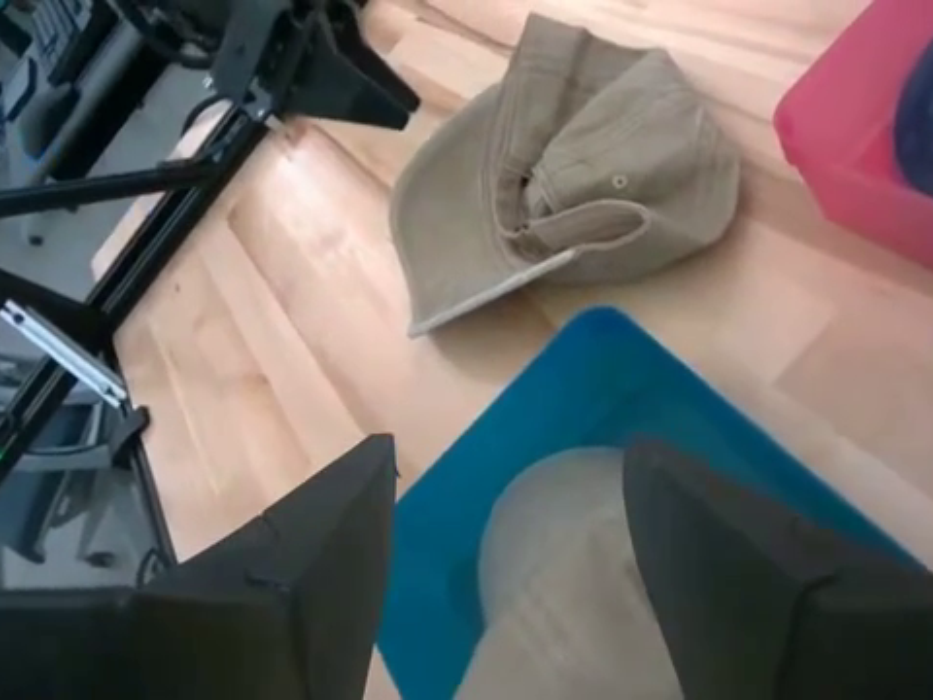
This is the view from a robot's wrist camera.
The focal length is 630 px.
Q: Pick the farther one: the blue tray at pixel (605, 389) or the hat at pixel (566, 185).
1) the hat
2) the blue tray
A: 1
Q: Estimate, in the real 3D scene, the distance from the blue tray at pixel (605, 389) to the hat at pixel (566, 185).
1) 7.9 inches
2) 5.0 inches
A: 2
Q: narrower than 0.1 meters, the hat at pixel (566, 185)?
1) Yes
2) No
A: 2
